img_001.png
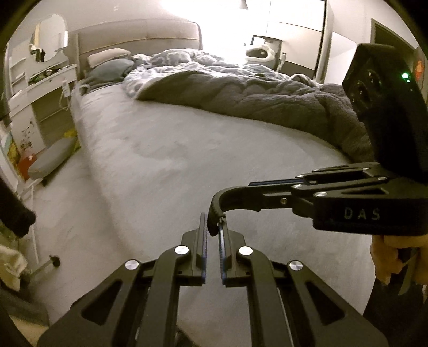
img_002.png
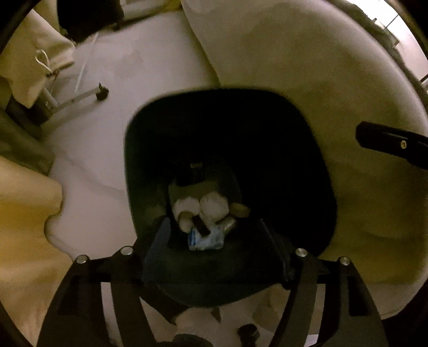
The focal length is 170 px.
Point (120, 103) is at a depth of 44.2 cm.
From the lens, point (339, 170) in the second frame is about 15.2 cm away.
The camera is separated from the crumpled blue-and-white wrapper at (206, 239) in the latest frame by 31.9 cm.
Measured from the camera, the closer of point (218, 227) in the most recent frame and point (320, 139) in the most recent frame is point (320, 139) in the most recent frame.
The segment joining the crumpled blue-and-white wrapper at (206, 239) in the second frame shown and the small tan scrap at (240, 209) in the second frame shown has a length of 11.7 cm.
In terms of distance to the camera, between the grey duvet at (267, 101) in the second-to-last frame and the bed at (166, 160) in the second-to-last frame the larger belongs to the grey duvet.
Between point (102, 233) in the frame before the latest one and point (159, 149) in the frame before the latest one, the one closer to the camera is point (159, 149) in the frame before the latest one.
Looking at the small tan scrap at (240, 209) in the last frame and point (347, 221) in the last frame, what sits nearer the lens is point (347, 221) in the last frame.
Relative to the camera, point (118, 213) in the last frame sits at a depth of 37.8 cm.
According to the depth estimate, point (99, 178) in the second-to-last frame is 25.7 cm from the camera.
